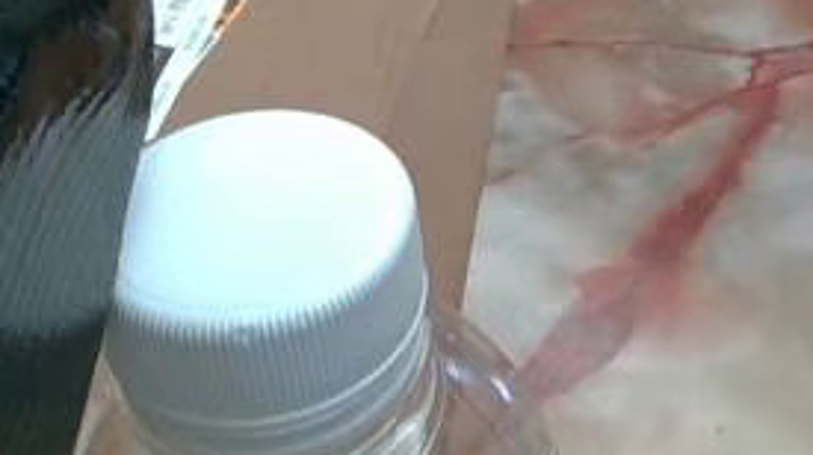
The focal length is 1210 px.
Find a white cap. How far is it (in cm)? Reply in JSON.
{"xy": [270, 264], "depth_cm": 9.2}
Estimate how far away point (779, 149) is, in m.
0.306
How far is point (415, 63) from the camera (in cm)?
31.6
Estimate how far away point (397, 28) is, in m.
0.330
